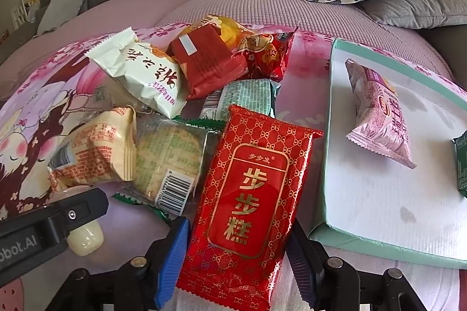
Question: To crop the crinkly red packet at [252, 190] out of the photo while keeping the red cake packet at [266, 52], which edge should you trim from: top or bottom?
Answer: Bottom.

Question: If the tray at [380, 207] slid sideways at a constant speed, which way, left or right, would get it out of the photo later?
Answer: Left.

Question: If the robot collected items in top-down order as shown in the photo, which of the red cake packet at [266, 52] or the crinkly red packet at [252, 190] would be collected later?
Answer: The crinkly red packet.

